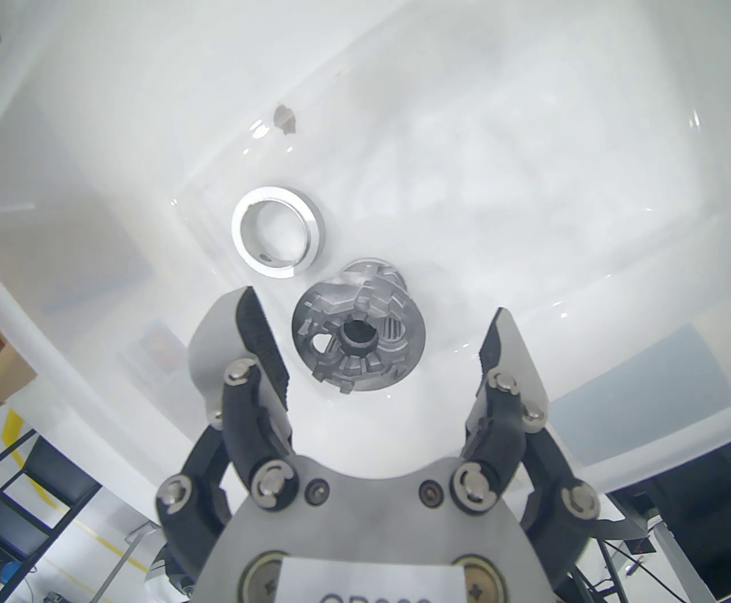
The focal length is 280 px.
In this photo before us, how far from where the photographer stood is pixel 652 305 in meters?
0.147

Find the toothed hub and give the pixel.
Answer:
(357, 342)

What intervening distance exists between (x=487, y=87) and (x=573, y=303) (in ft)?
0.400

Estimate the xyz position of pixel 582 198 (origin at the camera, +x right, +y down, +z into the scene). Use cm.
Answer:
(11.1, -5.3, 13.1)

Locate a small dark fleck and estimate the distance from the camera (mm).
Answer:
(284, 119), 131 mm

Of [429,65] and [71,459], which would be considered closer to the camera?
[429,65]

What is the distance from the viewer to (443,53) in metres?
0.115

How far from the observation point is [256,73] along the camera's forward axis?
0.407ft

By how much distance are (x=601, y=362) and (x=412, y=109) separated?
0.604 feet

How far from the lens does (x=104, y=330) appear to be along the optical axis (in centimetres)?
19.3

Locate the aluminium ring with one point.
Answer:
(277, 232)

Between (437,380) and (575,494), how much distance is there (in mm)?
115

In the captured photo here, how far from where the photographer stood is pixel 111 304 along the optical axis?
18.3cm

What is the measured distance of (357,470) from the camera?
227 mm

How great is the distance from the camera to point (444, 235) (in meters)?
0.145

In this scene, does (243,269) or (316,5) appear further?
(243,269)

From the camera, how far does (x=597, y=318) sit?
0.504 ft

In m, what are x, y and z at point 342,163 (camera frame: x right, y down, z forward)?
(-0.009, -0.071, 0.136)

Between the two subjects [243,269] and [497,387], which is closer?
[497,387]

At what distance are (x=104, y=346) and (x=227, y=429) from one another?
0.672 ft
